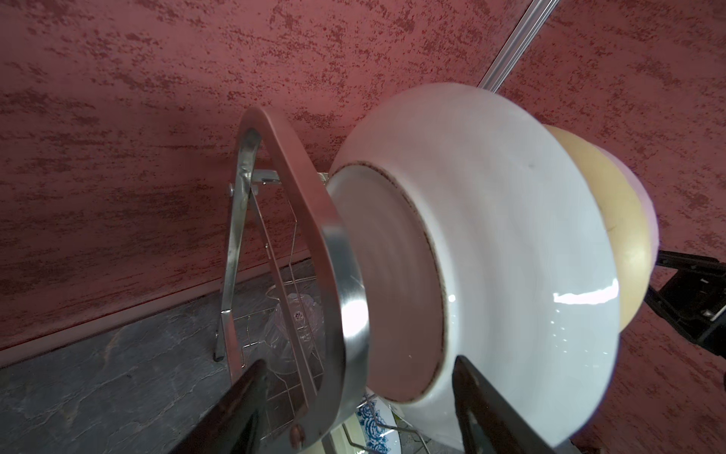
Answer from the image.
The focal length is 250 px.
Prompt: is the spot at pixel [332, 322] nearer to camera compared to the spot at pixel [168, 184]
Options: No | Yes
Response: Yes

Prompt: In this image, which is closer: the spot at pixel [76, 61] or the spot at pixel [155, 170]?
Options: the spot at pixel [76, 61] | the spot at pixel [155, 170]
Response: the spot at pixel [76, 61]

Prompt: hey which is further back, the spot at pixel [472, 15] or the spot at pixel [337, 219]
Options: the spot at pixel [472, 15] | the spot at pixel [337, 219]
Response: the spot at pixel [472, 15]

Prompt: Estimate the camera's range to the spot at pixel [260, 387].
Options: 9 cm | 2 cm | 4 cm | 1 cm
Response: 9 cm

